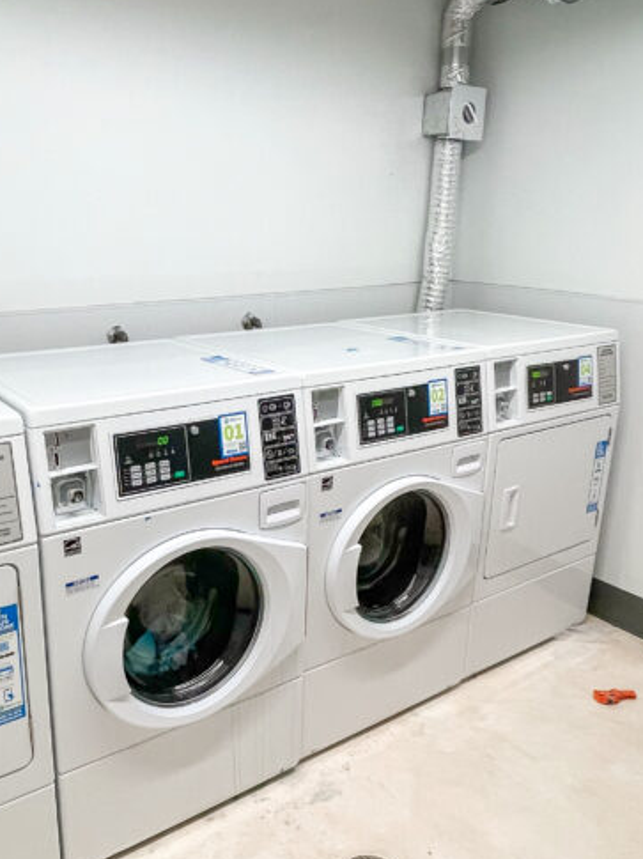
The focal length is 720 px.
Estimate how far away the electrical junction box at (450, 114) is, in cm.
290.6
